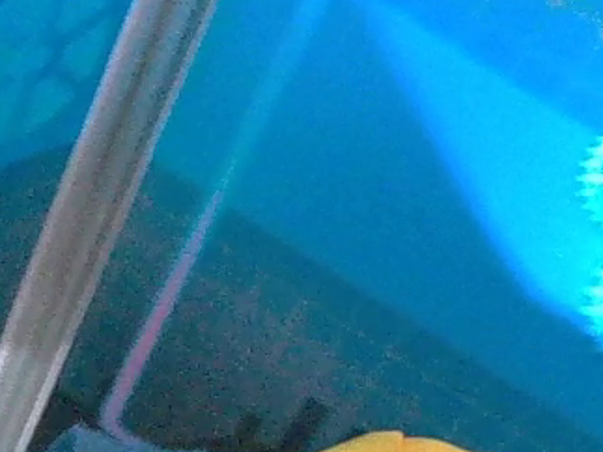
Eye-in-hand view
Q: What's the range from the camera to pixel (368,353) (mm)?
A: ~561 millimeters.
Q: how far away is pixel (529,385) from the camera in this shot
[mm]
A: ~526 millimeters.
Q: How far off is pixel (549,243) from whoever took this picture (mm)?
A: ~486 millimeters.
Q: How far is pixel (310,0) to pixel (368,353) (mm)?
A: ~264 millimeters.
Q: How far does pixel (441,348) sit from pixel (529,385) (mm)?
A: ~70 millimeters.
Q: What's the distance between pixel (549,243) and pixel (364,43) (mm)?
A: ~186 millimeters.
Q: What is the depth value of pixel (172,40) (mm)?
A: ~506 millimeters.
